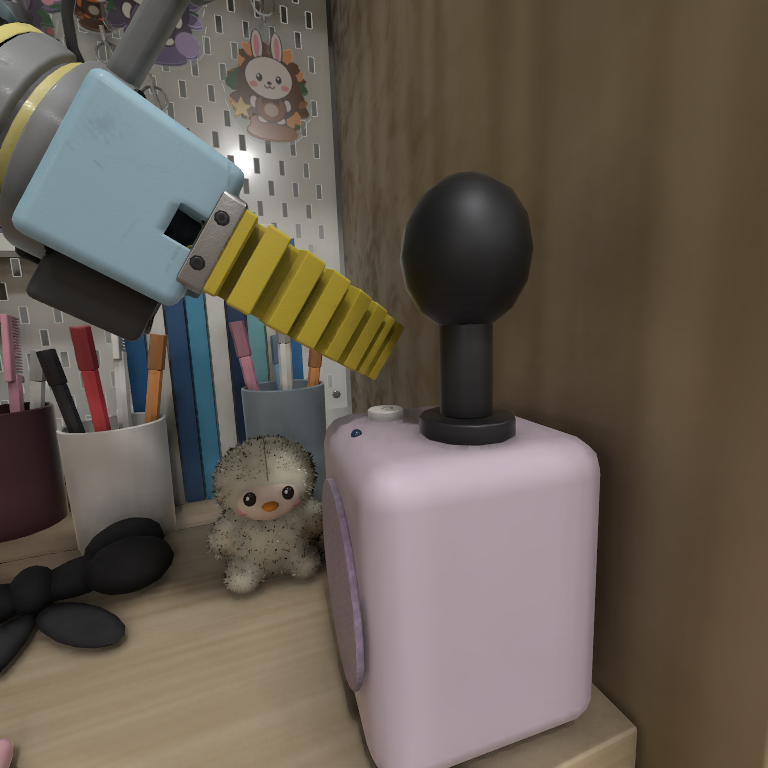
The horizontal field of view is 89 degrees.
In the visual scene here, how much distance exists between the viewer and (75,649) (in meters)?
0.216

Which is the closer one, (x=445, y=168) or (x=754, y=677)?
(x=754, y=677)

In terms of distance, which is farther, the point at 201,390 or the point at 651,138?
the point at 201,390

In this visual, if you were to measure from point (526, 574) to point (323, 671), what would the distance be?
0.408 feet

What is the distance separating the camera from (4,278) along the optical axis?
0.412m

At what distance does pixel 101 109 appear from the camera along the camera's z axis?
0.108 meters

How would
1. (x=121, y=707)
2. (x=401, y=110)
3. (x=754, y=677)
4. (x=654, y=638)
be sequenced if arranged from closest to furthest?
1. (x=754, y=677)
2. (x=654, y=638)
3. (x=121, y=707)
4. (x=401, y=110)

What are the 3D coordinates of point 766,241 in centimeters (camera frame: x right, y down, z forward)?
(10.9, -4.1, 11.1)

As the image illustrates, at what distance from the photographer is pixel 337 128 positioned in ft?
1.703

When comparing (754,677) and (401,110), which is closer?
(754,677)

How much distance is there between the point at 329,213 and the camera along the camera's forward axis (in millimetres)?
516

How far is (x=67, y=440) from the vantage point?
29.3cm

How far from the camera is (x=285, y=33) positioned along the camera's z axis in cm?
47.3

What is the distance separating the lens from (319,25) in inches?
19.08

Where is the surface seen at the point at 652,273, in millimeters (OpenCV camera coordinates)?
(98, -40, 142)

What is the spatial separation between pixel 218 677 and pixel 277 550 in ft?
0.247

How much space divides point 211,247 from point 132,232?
22 millimetres

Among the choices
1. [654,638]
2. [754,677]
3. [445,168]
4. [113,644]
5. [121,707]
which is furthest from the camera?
[445,168]

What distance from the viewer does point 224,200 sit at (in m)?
0.125

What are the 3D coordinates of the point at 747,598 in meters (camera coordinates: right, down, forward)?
(0.114, 0.068, 0.122)

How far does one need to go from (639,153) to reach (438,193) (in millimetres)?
77

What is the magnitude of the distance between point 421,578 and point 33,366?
40.6cm

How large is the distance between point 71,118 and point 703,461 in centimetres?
21.9
